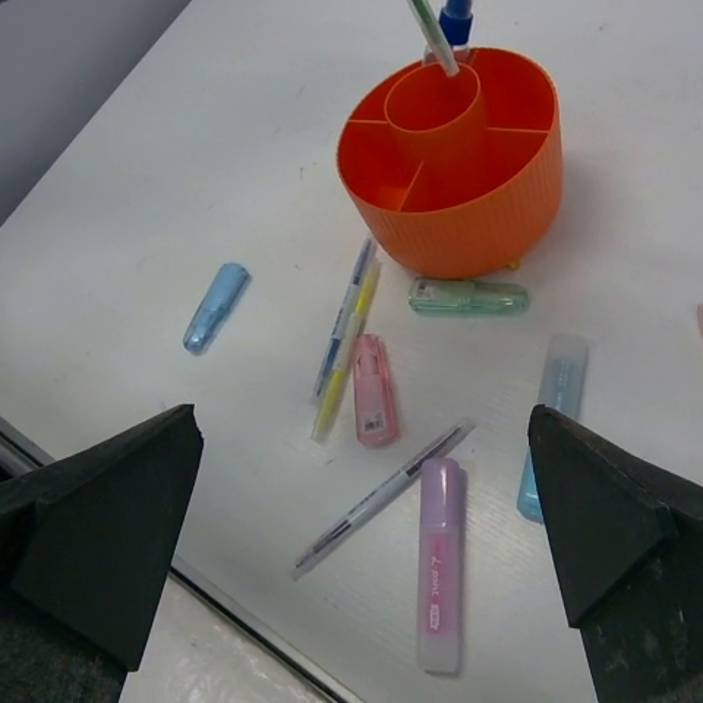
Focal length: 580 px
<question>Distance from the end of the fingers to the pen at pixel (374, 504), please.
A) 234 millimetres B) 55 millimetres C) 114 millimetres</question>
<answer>A</answer>
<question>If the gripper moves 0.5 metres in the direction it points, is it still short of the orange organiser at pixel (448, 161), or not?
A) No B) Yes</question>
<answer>A</answer>
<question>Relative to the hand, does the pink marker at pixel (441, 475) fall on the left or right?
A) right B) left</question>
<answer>A</answer>
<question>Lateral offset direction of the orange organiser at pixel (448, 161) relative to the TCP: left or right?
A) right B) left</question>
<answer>A</answer>
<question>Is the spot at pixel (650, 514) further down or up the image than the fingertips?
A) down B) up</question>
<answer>A</answer>
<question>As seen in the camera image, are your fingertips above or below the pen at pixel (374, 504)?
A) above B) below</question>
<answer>A</answer>
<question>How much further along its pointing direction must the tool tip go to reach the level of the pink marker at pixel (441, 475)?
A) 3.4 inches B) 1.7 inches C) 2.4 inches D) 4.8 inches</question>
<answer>A</answer>
